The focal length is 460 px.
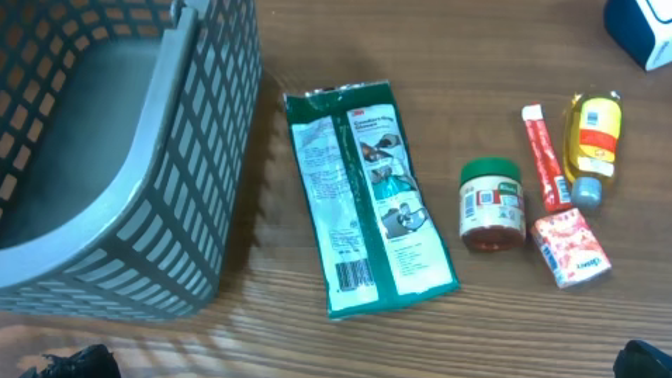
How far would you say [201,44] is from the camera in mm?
304

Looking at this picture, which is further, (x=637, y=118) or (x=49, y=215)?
(x=637, y=118)

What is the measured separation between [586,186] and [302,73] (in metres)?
0.385

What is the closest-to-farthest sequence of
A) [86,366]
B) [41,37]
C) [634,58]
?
[86,366]
[41,37]
[634,58]

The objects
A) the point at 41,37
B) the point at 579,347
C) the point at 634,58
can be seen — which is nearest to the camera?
the point at 579,347

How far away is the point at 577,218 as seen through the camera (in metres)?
0.471

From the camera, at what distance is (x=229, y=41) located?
389 millimetres

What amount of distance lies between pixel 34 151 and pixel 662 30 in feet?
2.541

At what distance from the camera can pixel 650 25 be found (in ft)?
1.839

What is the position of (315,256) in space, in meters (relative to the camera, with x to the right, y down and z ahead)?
(-0.021, 0.074, 0.500)

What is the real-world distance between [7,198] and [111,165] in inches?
4.06

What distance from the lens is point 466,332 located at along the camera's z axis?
17.72 inches

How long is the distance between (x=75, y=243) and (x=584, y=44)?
2.217 ft

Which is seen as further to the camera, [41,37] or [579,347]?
[41,37]

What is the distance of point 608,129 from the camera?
50.7 cm

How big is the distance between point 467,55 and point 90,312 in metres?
0.540

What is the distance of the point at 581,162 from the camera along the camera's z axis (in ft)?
1.617

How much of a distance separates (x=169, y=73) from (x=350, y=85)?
1.276 feet

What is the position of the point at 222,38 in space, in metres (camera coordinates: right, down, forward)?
(-0.086, -0.116, 0.366)

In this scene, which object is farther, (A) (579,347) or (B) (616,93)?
(B) (616,93)

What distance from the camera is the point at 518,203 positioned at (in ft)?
1.471

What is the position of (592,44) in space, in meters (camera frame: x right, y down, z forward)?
(0.370, -0.209, 0.632)

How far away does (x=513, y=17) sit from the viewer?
665mm
